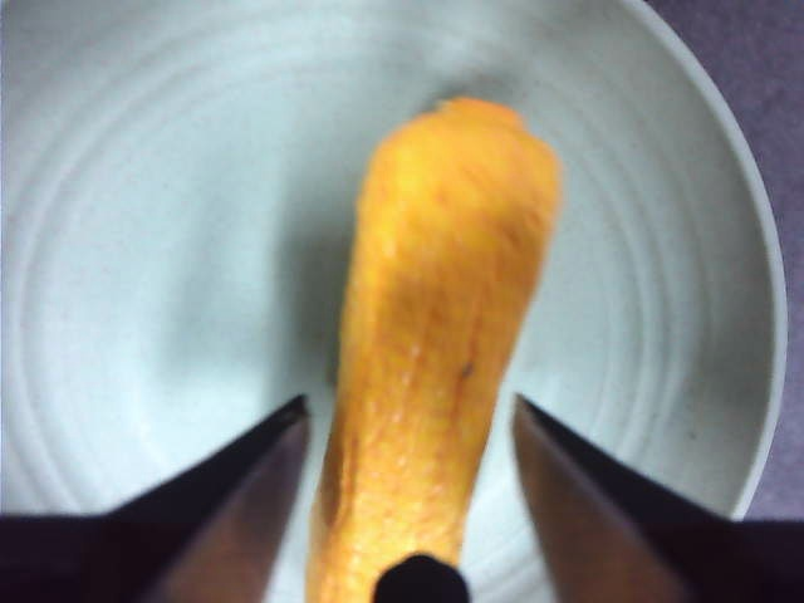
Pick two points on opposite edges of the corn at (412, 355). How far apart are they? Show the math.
Real size ≈ 3.5 cm
Opposite edges: (340, 335), (501, 381)
Size in pixels = √((501 - 340)² + (381 - 335)²) = 167 px
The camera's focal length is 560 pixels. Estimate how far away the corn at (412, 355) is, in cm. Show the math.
Depth = focal length × real size / size in pixels = 560 × 3.5 / 167 = 11.7 cm
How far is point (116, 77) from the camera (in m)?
0.12
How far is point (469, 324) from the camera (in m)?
0.11
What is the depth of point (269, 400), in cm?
14.6
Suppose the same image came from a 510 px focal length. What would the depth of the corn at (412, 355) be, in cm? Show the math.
Depth = focal length × real size / size in pixels = 510 × 3.5 / 167 = 10.7 cm
